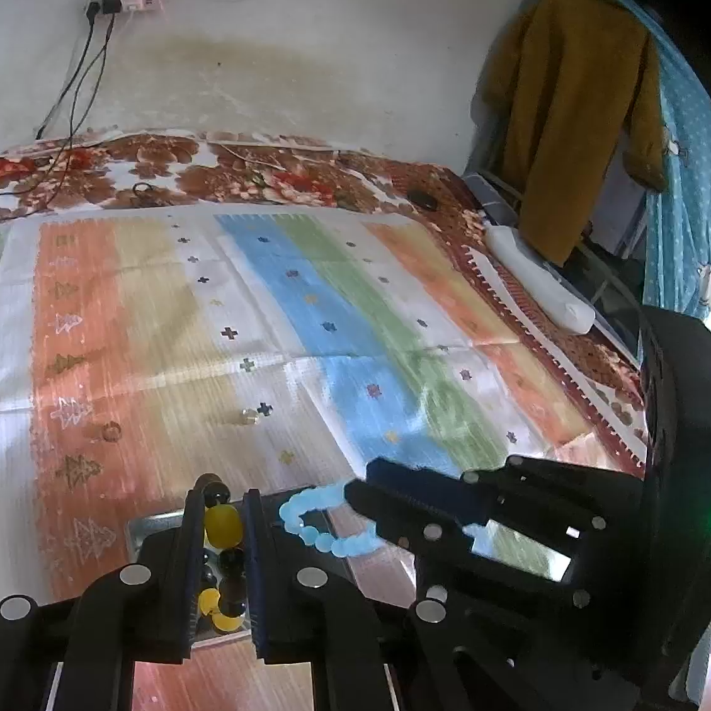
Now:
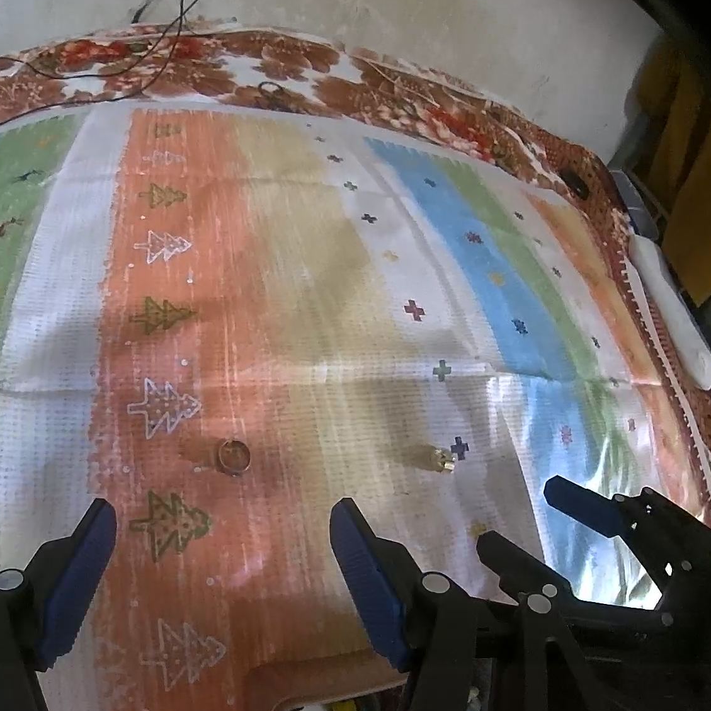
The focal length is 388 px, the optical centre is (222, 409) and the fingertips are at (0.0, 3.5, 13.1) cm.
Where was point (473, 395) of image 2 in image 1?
[273, 376]
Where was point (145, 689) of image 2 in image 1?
[69, 562]
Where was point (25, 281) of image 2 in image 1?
out of view
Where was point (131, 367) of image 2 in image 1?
[51, 392]
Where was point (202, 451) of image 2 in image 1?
[94, 432]
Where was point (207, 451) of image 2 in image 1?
[97, 431]
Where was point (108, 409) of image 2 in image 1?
[40, 417]
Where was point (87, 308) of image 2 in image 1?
[23, 364]
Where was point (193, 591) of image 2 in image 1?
[93, 502]
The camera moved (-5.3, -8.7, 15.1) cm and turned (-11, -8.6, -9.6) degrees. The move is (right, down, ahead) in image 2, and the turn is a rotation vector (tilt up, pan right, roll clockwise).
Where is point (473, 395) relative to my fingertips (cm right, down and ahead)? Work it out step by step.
Same point in image 1: (273, 376)
Lens distortion: too large to triangulate
Depth by eye: about 23.9 cm
Right of the camera: about 18.2 cm
Down from the camera: about -1.0 cm
Offset = (right, down, depth) - fingertips = (18.2, -1.0, 23.9) - (0.0, 3.5, 13.1) = (18.2, -4.5, 10.8) cm
Between the fingers? no
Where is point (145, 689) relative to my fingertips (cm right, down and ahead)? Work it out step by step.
Same point in image 1: (69, 562)
Lens distortion: too large to triangulate
Depth by eye: about 14.8 cm
Right of the camera: about -3.7 cm
Down from the camera: about 13.5 cm
Offset = (right, down, depth) - fingertips = (-3.7, 13.5, 14.8) - (0.0, 3.5, 13.1) = (-3.7, 10.0, 1.7) cm
Between the fingers? no
